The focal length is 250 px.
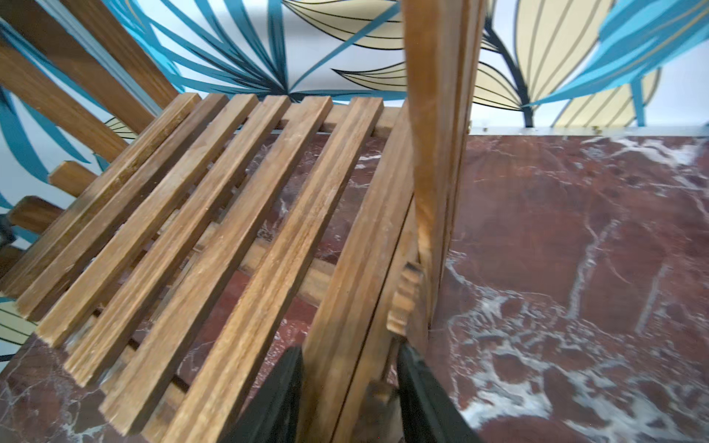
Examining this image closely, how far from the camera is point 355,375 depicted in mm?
93

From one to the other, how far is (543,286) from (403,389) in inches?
8.26

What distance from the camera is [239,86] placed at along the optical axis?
433mm

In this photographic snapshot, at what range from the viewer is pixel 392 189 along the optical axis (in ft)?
0.42

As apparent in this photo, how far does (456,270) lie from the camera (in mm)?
250

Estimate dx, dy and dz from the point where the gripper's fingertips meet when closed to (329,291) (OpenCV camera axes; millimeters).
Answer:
(-9, -20, 16)

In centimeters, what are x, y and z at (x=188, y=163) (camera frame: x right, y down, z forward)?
(-11.9, -3.8, 18.5)

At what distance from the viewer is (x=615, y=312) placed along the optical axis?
20.2 centimetres

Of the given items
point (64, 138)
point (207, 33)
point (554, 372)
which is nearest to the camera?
point (554, 372)

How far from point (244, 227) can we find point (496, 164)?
0.29 m

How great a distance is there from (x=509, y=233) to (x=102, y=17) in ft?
1.28

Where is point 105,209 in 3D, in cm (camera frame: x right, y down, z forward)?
(-18.7, -0.6, 19.1)

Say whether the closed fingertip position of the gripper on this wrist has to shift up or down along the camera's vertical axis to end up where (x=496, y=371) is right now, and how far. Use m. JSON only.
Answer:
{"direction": "down", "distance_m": 0.066}

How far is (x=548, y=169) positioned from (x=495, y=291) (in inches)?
6.03

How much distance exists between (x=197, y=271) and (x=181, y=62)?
45.2 cm

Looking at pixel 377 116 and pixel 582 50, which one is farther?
pixel 582 50

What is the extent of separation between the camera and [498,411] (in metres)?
0.19

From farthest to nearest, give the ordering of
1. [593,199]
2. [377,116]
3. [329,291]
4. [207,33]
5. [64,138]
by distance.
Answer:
[64,138]
[207,33]
[593,199]
[377,116]
[329,291]

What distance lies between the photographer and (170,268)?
14.3 cm

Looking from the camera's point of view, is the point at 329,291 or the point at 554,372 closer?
the point at 329,291

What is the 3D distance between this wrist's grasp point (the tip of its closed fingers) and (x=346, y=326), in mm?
11

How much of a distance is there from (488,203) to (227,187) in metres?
0.26

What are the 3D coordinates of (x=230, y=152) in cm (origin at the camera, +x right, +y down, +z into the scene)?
(-8.7, -4.5, 18.3)

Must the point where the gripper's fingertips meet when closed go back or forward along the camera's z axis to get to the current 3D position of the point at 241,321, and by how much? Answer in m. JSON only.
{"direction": "forward", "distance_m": 0.019}

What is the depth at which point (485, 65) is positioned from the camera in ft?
0.97

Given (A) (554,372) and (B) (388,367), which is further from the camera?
(A) (554,372)

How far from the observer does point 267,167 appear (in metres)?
0.16
